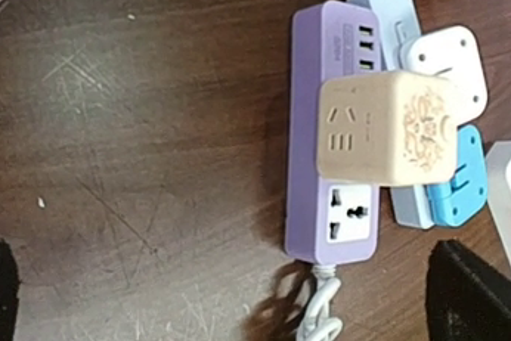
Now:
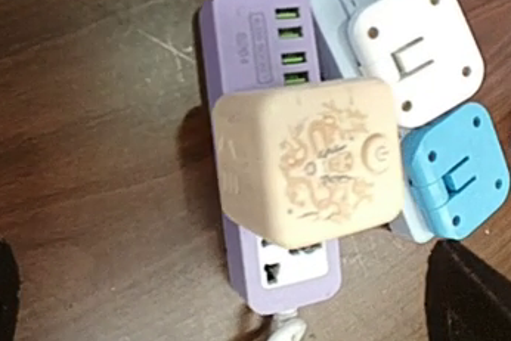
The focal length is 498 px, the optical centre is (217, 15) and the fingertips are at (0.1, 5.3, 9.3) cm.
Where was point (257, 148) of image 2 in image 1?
[388, 106]
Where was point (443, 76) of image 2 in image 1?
[461, 98]
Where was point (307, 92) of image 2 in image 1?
[417, 76]
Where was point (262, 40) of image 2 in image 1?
[349, 46]
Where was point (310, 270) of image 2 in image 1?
[359, 233]
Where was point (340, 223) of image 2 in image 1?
[426, 172]
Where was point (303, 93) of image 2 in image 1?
[415, 76]
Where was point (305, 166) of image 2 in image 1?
[414, 125]
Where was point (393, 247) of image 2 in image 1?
[394, 235]
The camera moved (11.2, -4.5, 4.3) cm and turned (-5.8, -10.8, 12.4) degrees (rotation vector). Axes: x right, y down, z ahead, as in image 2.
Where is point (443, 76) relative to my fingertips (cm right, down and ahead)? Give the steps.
Match in image 1: (461, 98)
Lens distortion: too large to triangulate
Estimated depth ≈ 22.6 cm
Right of the camera ≈ 11.1 cm
Down from the camera ≈ 3.0 cm
From the fingertips = (right, down, depth) - fingertips = (11.1, 3.0, 22.6) - (0.1, 5.3, 9.3) = (11.0, -2.3, 13.3) cm
Would closing now pinch that exact spot? no
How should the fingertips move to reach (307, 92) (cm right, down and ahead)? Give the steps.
Match in image 1: (417, 76)
Lens distortion: too large to triangulate
Estimated depth ≈ 16.6 cm
Right of the camera = (x - centre x) · depth / focal length = (307 - 217) · 16.6 / 498 = 3.0 cm
Down from the camera = (y - centre y) · depth / focal length = (92 - 15) · 16.6 / 498 = 2.6 cm
From the fingertips = (right, down, depth) - fingertips = (3.0, 2.6, 16.6) - (0.1, 5.3, 9.3) = (2.9, -2.7, 7.3) cm
Would closing now pinch that exact spot? no
